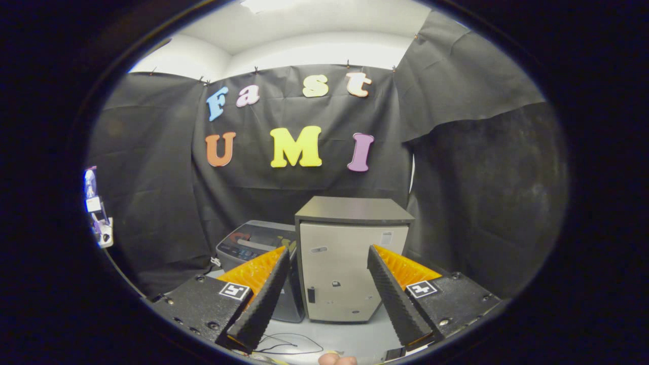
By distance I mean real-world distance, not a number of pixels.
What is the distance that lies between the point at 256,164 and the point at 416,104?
101.1cm

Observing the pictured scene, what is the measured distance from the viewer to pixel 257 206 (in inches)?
38.35

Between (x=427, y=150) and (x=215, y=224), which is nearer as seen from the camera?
(x=427, y=150)

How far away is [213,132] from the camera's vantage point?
869 millimetres

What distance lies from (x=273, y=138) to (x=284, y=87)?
38.9 cm

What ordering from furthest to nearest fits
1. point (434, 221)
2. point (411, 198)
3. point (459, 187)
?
point (411, 198) > point (434, 221) > point (459, 187)

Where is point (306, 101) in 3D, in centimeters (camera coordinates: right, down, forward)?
(-13.3, -55.9, 83.7)

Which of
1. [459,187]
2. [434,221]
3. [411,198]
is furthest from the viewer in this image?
[411,198]

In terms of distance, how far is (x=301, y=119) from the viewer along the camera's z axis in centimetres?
86.0

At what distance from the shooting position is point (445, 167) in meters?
0.62

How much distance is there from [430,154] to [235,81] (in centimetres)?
138.5

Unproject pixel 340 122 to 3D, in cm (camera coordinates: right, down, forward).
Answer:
(6.3, -40.2, 85.9)

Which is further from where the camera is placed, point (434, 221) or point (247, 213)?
point (247, 213)

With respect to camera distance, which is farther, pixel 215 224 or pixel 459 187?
pixel 215 224

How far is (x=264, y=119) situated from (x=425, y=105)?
895 mm

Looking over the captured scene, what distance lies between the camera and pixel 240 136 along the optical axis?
34.64 inches

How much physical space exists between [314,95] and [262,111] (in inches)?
13.06

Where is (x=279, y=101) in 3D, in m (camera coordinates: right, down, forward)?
(-0.303, -0.579, 0.831)

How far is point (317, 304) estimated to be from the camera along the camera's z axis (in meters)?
0.38

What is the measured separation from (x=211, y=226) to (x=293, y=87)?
1309 millimetres

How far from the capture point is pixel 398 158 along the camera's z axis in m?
0.87

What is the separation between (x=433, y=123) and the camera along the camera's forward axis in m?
0.58

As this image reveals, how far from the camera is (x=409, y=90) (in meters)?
0.72
